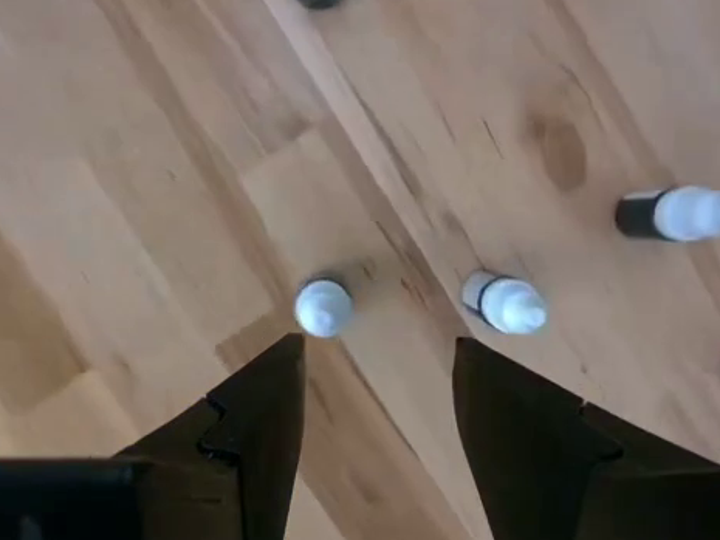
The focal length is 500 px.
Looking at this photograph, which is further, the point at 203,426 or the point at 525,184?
the point at 525,184

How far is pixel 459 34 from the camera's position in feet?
0.61

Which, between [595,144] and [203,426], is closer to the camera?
[203,426]

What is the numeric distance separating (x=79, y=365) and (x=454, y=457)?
0.15 m

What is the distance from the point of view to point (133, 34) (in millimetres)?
181

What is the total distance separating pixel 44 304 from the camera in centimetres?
18.8

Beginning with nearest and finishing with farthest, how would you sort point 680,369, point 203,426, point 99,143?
point 203,426, point 99,143, point 680,369

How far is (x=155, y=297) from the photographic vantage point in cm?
19.1

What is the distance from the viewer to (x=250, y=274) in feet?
0.63

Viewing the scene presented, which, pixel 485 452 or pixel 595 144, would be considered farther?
pixel 595 144

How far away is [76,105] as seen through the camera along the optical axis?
0.598ft

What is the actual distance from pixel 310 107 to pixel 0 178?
12.0 centimetres

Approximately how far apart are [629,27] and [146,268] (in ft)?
0.67

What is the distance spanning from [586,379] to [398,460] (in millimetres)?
82

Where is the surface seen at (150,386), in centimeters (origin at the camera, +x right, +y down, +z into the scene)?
(-8.3, 4.6, 19.4)

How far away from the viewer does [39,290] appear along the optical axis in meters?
0.19

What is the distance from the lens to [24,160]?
18.3cm

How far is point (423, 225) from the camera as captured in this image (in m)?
0.19

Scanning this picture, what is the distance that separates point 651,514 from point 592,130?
0.18 m

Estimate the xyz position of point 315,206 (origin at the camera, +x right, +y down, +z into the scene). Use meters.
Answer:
(-0.017, -0.024, 0.191)

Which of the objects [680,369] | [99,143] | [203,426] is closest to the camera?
[203,426]

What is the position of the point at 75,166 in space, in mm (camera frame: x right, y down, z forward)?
(-107, -39, 184)

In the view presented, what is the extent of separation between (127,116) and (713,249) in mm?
231
